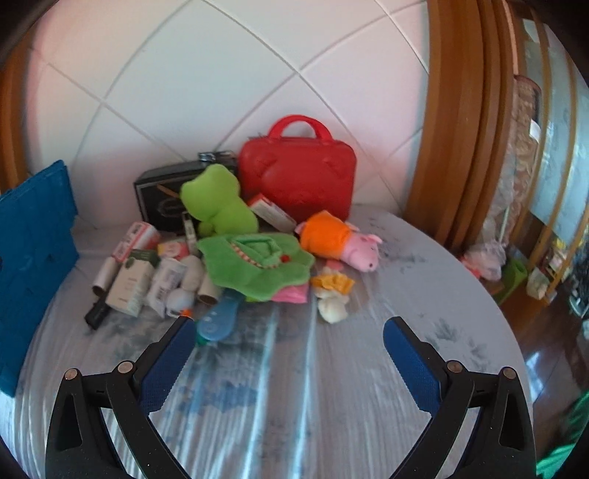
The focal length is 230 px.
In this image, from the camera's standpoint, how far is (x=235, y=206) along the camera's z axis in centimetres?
46.4

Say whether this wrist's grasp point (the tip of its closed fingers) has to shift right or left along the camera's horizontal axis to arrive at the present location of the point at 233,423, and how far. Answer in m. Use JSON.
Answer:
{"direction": "left", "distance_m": 0.076}

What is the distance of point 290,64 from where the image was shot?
471 millimetres

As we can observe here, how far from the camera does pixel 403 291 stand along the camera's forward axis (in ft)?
1.42

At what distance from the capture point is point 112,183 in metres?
0.54

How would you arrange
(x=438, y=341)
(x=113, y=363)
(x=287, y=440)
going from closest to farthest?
1. (x=287, y=440)
2. (x=113, y=363)
3. (x=438, y=341)

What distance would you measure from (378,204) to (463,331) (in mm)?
578

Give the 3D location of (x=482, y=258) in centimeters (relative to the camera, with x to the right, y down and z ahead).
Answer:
(81.7, 3.1, 70.4)

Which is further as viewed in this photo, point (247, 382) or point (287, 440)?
point (247, 382)

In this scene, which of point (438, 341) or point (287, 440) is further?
point (438, 341)

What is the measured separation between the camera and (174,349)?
0.267 feet

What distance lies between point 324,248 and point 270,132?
0.31m

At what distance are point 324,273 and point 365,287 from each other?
0.10 metres

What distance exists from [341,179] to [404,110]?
0.41 m

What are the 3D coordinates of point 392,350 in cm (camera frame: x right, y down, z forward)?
(4.9, 4.8, 9.4)

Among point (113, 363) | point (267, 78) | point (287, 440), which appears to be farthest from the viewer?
point (267, 78)

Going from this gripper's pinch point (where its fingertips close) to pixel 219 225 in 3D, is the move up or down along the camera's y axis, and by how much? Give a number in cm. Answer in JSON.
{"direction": "up", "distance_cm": 9.1}

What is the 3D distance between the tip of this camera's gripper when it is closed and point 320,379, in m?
0.22

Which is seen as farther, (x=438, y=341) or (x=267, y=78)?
(x=267, y=78)

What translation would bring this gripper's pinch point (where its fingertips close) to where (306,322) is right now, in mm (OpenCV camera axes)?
(27, 84, 243)

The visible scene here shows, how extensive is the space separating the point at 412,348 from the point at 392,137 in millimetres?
782

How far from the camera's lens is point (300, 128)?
22.64 inches

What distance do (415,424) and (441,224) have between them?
2.441 ft

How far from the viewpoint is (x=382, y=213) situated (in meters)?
0.72

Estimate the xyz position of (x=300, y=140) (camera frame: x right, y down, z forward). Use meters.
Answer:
(0.025, -0.268, 0.500)

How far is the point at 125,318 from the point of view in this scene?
1.121 feet

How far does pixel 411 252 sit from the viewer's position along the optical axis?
0.55 meters
